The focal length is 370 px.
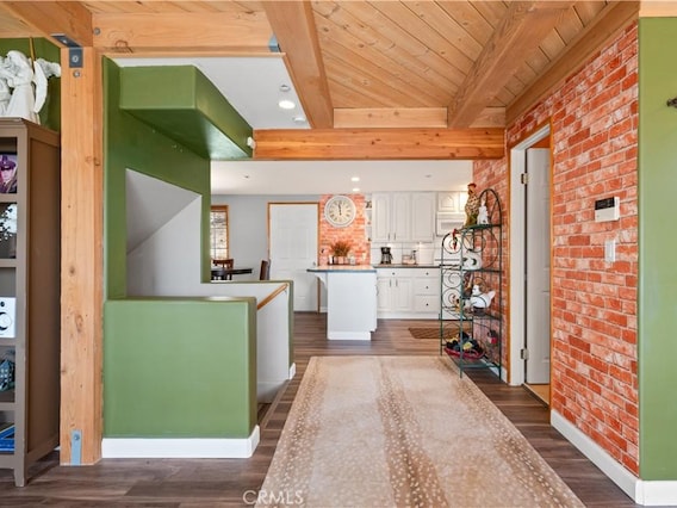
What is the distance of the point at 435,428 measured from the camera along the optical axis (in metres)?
2.32

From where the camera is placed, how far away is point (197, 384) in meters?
2.09

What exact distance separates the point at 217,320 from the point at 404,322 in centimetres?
425

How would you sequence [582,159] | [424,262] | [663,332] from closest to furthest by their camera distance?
[663,332] < [582,159] < [424,262]

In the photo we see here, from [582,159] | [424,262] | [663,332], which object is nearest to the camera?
[663,332]

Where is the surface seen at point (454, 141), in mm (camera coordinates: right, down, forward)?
(1071, -1033, 3320)

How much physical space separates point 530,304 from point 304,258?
451 centimetres

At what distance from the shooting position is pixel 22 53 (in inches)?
84.9

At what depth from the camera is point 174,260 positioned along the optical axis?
333 cm

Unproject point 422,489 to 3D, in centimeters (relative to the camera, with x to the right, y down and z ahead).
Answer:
(41, 113, 174)

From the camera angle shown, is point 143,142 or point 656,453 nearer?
point 656,453

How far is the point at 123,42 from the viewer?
1974 millimetres

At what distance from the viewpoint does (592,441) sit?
6.37ft

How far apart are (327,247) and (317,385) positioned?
402cm

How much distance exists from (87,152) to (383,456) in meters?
2.29

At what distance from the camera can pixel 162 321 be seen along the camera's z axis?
6.86ft

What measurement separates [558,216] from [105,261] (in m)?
2.75

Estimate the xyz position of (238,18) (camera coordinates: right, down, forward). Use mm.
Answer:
(-514, -1224, 1928)

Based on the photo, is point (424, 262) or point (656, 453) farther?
point (424, 262)

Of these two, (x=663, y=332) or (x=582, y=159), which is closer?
(x=663, y=332)

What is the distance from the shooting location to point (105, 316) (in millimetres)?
2087

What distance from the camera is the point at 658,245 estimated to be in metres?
1.61

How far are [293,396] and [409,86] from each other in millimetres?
2572
